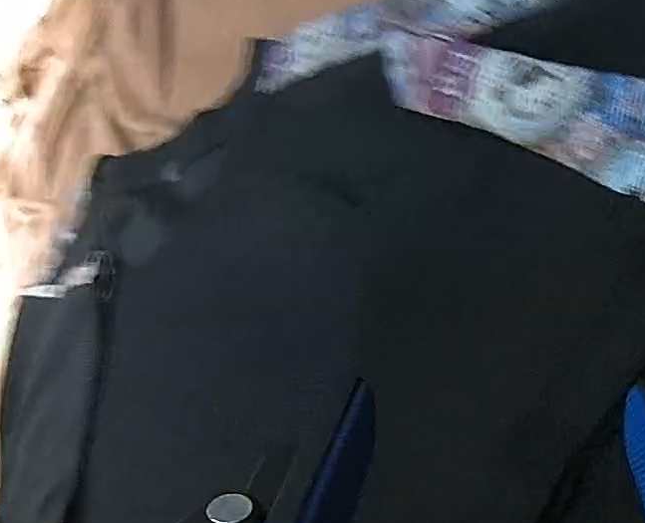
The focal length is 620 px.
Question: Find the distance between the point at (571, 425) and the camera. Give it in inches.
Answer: 5.4

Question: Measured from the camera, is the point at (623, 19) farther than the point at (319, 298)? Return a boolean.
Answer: False

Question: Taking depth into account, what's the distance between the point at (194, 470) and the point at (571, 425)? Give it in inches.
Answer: 6.5

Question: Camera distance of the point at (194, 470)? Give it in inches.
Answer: 9.9

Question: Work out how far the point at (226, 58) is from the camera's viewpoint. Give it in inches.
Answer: 14.0

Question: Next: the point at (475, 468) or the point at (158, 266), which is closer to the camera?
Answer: point at (475, 468)

